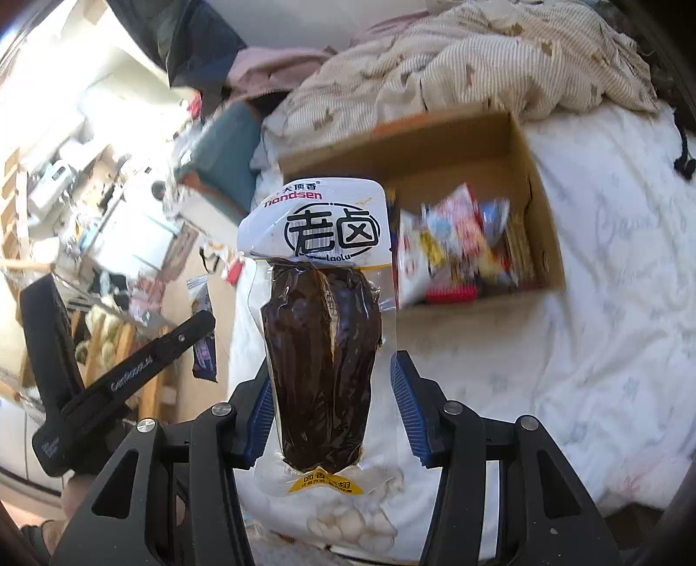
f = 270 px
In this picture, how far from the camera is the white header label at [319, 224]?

approx. 0.116 meters

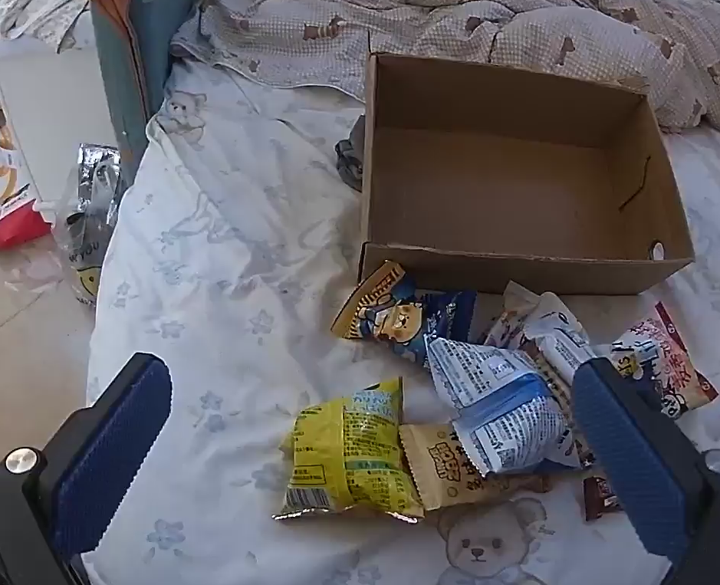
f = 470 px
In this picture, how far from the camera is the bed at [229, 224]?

approx. 0.429 meters

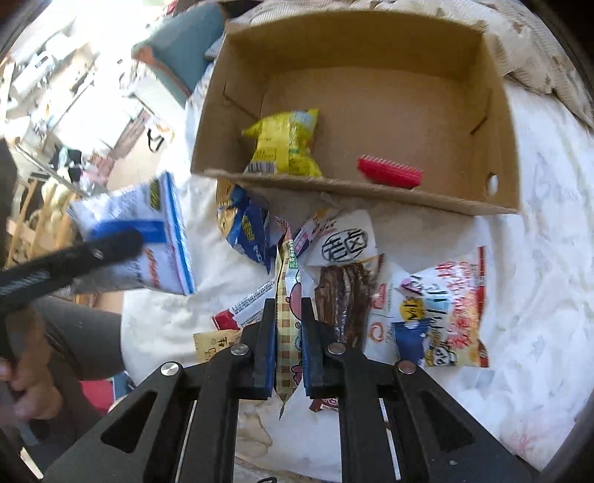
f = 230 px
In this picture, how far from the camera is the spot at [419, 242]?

approx. 0.189 meters

